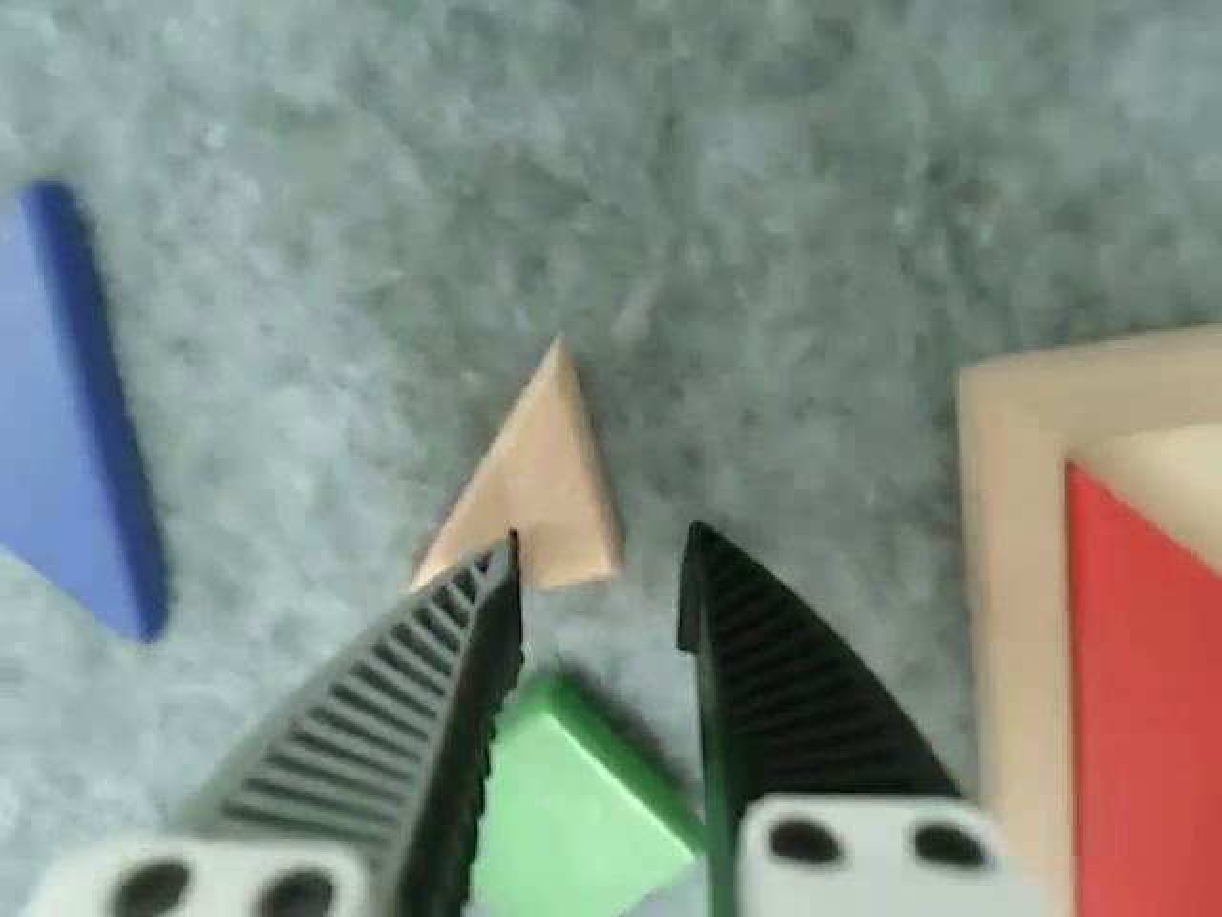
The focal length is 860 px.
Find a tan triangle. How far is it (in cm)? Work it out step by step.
Location: (539, 484)
Edge pixels: (481, 462), (621, 545)
Apparent span = √((621 - 481)² + (545 - 462)²) = 163 px
Physical span ≈ 2.3 cm
Depth = focal length · physical span / apparent span = 860 · 2.3 / 163 = 12.1 cm
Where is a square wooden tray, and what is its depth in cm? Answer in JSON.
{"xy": [1011, 499], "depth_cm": 10.9}
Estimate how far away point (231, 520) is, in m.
0.131
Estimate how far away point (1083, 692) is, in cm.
11.7
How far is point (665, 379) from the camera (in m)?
0.118
